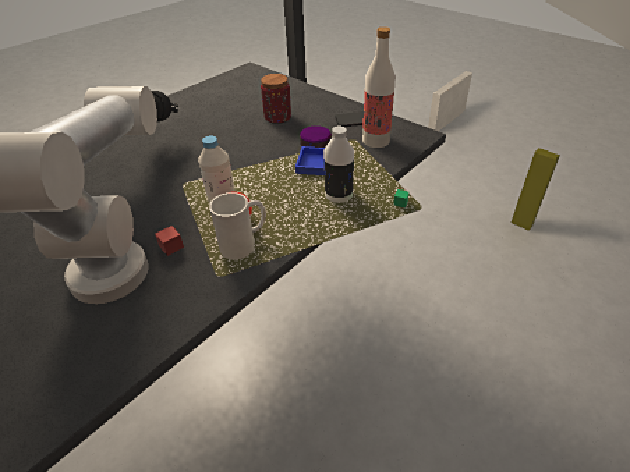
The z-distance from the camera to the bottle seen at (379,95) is 109.7 cm.
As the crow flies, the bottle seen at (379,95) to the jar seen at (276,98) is 31.1 cm.
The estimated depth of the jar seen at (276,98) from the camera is 125.0 cm.
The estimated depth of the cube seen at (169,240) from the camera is 90.9 cm.
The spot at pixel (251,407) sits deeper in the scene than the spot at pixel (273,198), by 61.6 cm.
